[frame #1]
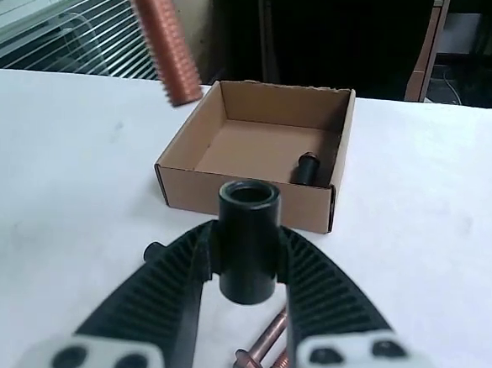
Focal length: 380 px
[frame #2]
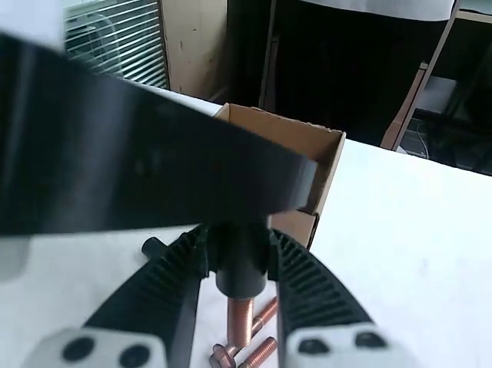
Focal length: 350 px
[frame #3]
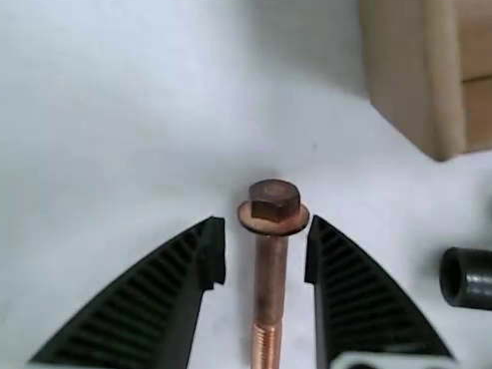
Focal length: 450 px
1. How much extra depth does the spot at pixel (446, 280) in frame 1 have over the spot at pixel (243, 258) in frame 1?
0.143 metres
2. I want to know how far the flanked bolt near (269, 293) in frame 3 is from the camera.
0.135 metres
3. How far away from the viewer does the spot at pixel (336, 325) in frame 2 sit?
0.083 metres
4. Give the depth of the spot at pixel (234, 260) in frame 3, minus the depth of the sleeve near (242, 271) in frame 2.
0.021 metres
